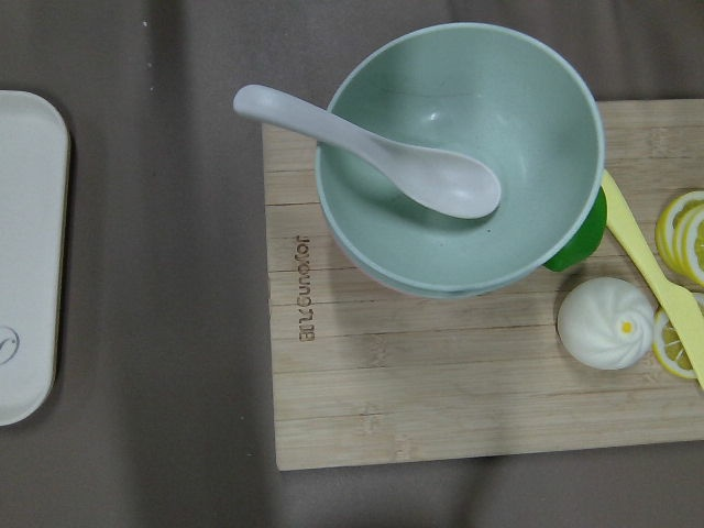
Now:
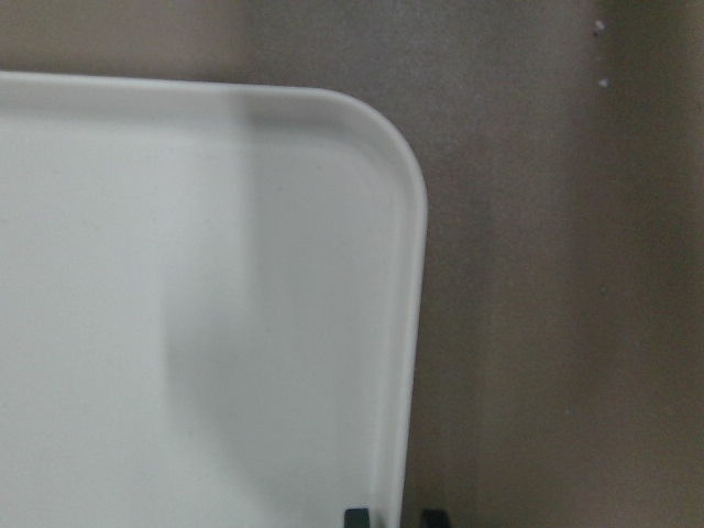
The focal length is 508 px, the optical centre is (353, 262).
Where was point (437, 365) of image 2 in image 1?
[84, 208]
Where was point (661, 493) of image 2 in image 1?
[179, 254]
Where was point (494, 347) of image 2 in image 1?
[108, 198]
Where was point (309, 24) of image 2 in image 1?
[25, 63]
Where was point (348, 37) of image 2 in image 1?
[42, 68]
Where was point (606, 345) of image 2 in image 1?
[155, 195]
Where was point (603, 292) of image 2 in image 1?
[153, 173]
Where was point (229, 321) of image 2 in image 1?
out of view
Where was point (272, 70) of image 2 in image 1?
[8, 83]
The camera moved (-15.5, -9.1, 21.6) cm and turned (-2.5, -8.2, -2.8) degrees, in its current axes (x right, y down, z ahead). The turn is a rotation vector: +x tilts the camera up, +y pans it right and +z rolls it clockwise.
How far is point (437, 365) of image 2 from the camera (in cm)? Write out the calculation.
Same point in image 1: (84, 208)
Lens distortion: small
Without the rotation = (84, 208) rotated by (2.5, 8.2, 2.8) degrees = (173, 179)
Shift in x = 173 - 437 = -264 px
Pixels from centre = 173 - 353 = -180 px
Depth = (focal length * move right - pixels from centre * move ahead) / shift = (508 * (-15.5) - (-180) * 21.6) / (-264) = (-7874 - (-3888)) / (-264) = -3986 / (-264) = 15.1 cm
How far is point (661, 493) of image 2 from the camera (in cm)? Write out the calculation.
Same point in image 1: (179, 254)
Lens distortion: small
Without the rotation = (179, 254) rotated by (2.5, 8.2, 2.8) degrees = (258, 226)
Shift in x = 258 - 661 = -403 px
Pixels from centre = 258 - 353 = -95 px
Depth = (focal length * move right - pixels from centre * move ahead) / shift = (508 * (-15.5) - (-95) * 21.6) / (-403) = (-7874 - (-2052)) / (-403) = -5822 / (-403) = 14.4 cm
